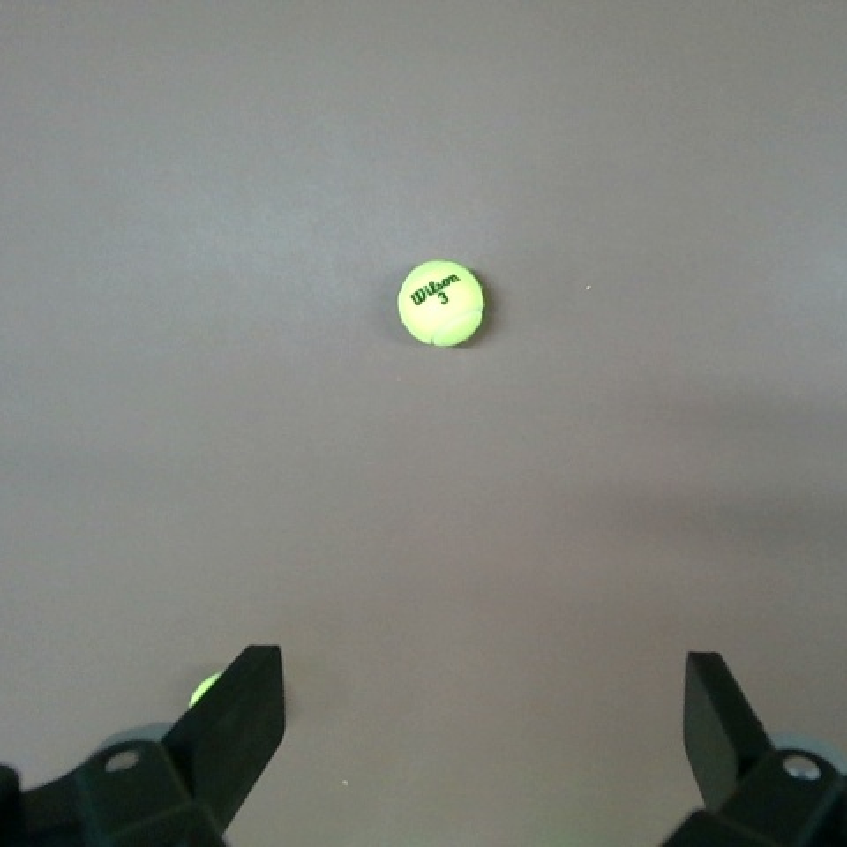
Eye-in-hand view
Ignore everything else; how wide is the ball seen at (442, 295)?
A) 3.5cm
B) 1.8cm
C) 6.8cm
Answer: C)
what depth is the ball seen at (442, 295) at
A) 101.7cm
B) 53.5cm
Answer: B)
